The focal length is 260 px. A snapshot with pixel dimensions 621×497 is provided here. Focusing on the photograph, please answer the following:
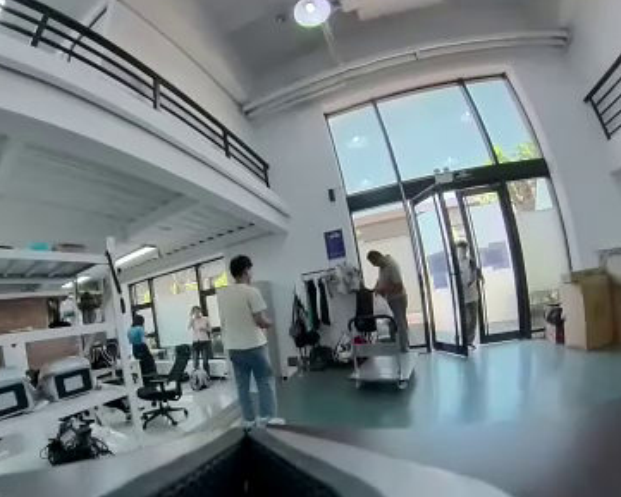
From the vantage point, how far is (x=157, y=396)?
2652 mm

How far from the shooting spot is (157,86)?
2.32m

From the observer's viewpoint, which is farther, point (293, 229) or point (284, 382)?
point (293, 229)

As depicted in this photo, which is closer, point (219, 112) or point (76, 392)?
point (76, 392)

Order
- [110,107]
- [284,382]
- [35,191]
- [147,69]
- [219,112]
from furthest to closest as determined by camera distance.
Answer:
[219,112] > [284,382] > [147,69] > [35,191] > [110,107]

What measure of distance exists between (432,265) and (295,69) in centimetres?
444.3

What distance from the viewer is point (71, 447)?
29.85 inches

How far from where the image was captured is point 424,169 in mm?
4589

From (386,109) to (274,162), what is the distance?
7.785ft

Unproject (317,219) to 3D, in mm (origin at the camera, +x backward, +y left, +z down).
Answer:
(-4650, -125, -510)

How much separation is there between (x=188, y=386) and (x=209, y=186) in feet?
12.90

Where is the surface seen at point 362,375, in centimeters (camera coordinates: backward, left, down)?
(-293.9, -67.4, 149.9)

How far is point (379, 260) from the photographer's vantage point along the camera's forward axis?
12.919ft

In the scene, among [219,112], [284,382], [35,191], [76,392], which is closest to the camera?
[76,392]

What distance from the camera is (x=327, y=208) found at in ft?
15.23

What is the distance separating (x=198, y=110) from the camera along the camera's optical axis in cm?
308.6

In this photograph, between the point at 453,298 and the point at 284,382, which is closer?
the point at 284,382

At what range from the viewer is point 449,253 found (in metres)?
4.29

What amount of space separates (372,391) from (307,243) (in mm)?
2643

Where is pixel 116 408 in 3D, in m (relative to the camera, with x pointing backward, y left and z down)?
(-2.627, 2.788, 2.299)

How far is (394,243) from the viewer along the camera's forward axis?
4.53 metres

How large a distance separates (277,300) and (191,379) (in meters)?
2.33

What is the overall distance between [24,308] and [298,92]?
772.9cm
